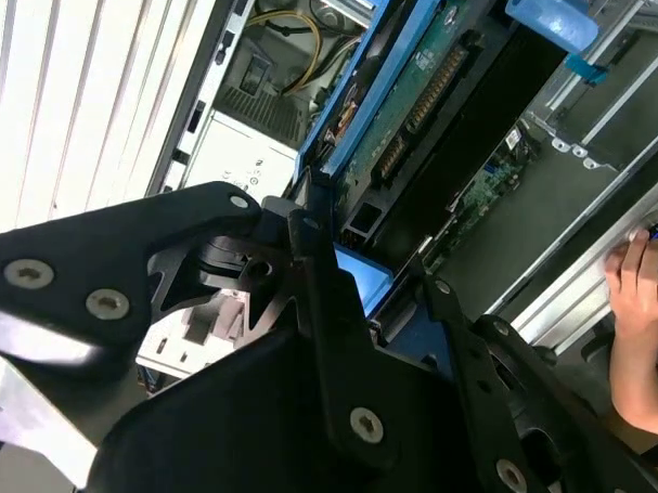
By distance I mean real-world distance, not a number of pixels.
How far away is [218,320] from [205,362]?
0.113 meters

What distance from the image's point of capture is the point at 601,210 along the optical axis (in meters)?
0.360

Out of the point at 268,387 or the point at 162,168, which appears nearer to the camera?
the point at 268,387

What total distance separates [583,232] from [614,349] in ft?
1.505

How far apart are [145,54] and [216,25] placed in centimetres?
21.6

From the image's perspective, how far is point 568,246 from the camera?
379 millimetres

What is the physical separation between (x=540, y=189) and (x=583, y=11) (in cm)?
39.7

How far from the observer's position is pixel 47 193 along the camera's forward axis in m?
0.541

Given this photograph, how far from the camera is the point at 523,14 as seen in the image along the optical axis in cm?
9.4

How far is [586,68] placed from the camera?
276 millimetres

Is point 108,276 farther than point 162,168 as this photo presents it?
No

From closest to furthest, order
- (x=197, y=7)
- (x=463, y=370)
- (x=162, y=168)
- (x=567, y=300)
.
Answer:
(x=463, y=370), (x=197, y=7), (x=162, y=168), (x=567, y=300)

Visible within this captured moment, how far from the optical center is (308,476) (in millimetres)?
61

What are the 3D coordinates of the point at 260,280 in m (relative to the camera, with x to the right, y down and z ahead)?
(-0.017, 0.008, 0.109)

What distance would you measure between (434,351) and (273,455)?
51 mm

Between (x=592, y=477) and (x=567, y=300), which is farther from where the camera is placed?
(x=567, y=300)

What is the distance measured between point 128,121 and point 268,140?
246mm

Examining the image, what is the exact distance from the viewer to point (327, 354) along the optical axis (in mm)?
74

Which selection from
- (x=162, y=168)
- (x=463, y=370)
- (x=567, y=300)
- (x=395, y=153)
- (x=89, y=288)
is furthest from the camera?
(x=567, y=300)

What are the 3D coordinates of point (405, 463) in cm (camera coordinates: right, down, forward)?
(1.2, 3.4, 6.7)

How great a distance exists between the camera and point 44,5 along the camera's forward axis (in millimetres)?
425

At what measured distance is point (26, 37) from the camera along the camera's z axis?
44.1 centimetres

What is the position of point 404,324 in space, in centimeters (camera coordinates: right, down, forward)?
(2.2, 2.2, 12.4)
